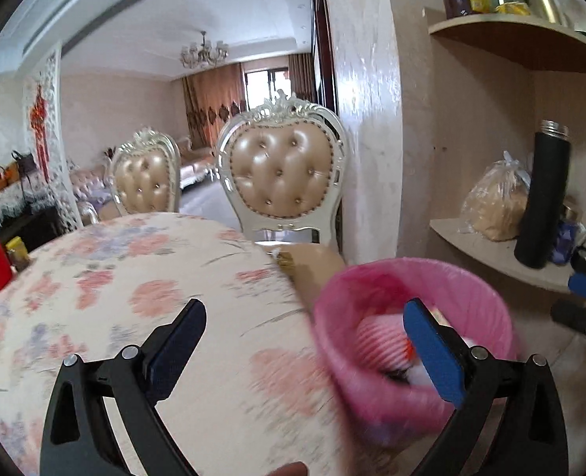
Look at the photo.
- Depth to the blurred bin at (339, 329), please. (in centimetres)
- 23.6 centimetres
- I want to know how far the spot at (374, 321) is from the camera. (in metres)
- 0.288 metres
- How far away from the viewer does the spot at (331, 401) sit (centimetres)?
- 17.8 centimetres
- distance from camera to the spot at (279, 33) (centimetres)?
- 318.4 centimetres
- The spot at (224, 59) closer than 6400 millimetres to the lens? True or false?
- true
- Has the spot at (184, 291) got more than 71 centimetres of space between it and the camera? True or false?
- false
